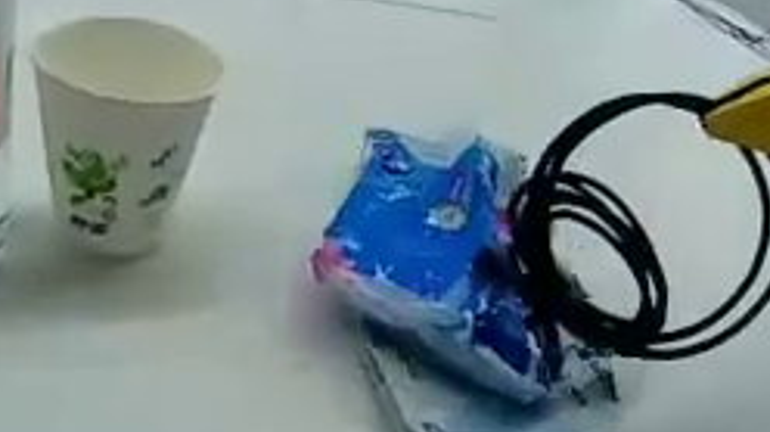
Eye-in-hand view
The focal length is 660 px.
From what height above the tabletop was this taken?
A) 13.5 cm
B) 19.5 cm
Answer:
B) 19.5 cm
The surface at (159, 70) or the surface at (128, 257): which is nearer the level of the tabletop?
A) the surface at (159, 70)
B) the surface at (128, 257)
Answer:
B) the surface at (128, 257)
